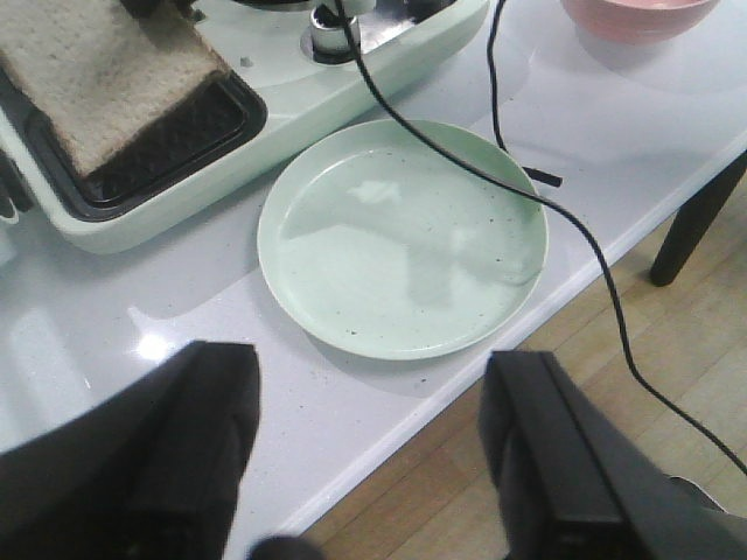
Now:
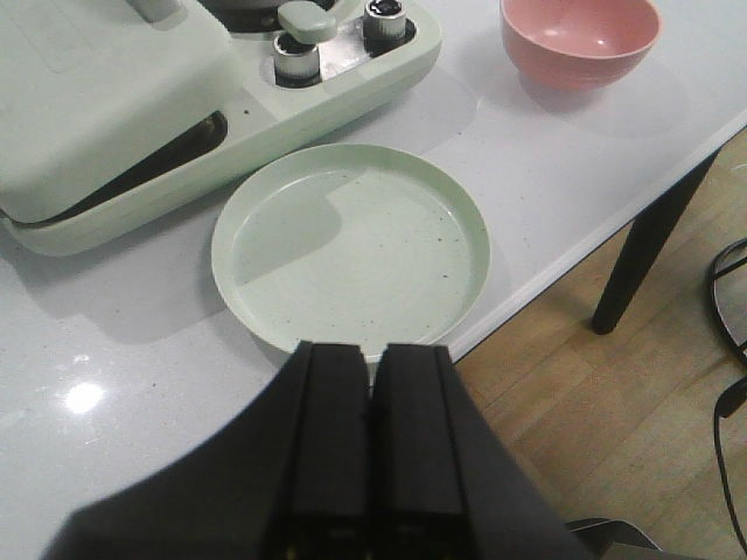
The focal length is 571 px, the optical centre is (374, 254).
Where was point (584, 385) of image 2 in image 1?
[641, 339]
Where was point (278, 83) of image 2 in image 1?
[316, 59]
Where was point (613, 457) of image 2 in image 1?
[671, 412]
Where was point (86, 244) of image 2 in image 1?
[135, 240]
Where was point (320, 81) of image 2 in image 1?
[360, 54]
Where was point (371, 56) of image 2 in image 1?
[414, 22]
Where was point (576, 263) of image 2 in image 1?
[639, 239]
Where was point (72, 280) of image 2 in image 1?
[125, 274]
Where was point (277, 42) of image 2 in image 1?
[313, 15]
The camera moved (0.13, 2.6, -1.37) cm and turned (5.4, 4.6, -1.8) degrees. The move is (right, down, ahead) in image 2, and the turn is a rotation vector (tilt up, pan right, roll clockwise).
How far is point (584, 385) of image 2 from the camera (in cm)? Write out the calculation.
In image 1: (641, 339)
Lens distortion: small
With the camera's turn undone = (641, 339) rotated by (-5.4, -4.6, 1.8) degrees = (588, 399)
Parallax in y = 399 - 385 = 14 px
Pixels from centre = 399 - 254 = 145 px
Depth = (focal length · move down - pixels from centre · move ahead) / parallax = (571 · 2.6 - 145 · (-1.37)) / 14 = (1484.6 - (-198.65)) / 14 = 1683.25 / 14 = 120.2 cm
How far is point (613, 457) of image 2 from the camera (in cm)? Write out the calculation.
In image 1: (671, 412)
Lens distortion: small
With the camera's turn undone = (671, 412) rotated by (-5.4, -4.6, 1.8) degrees = (617, 473)
Parallax in y = 473 - 457 = 16 px
Pixels from centre = 473 - 254 = 219 px
Depth = (focal length · move down - pixels from centre · move ahead) / parallax = (571 · 2.6 - 219 · (-1.37)) / 16 = (1484.6 - (-300.03)) / 16 = 1784.63 / 16 = 111.5 cm
